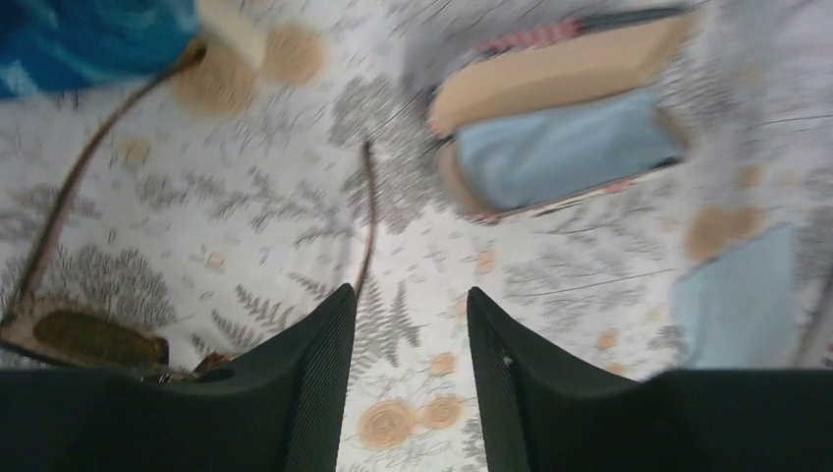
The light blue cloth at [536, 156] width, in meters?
around 0.05 m
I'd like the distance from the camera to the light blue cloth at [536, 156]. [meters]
around 0.25 m
